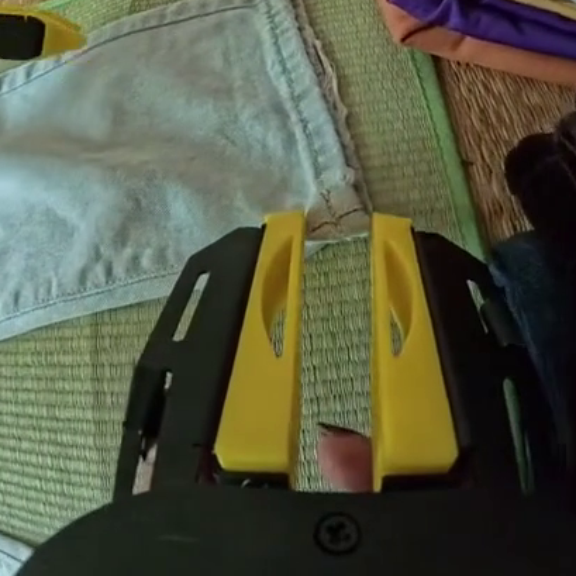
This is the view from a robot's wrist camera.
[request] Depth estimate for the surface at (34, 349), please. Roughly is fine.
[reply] Looks like 172 millimeters.
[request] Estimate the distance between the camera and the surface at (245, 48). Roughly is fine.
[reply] 184 millimeters or so.
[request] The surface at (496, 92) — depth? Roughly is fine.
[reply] Its depth is about 159 millimeters.
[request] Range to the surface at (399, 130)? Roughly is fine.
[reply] 161 millimeters.
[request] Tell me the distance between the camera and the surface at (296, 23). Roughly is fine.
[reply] The surface at (296, 23) sits about 182 millimeters away.
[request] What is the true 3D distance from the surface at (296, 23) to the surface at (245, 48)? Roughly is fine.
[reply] I'd say 32 millimeters.
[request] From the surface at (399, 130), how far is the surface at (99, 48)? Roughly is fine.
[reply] Close to 193 millimeters.
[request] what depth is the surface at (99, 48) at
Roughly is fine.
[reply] It's 204 millimeters away.
